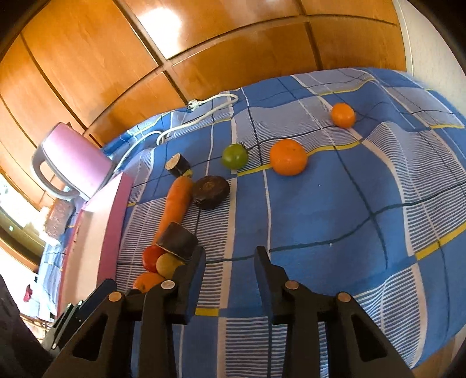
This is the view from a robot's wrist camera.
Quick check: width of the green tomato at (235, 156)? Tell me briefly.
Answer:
About 3.2 cm across.
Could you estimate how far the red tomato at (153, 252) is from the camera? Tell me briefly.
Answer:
16.8 cm.
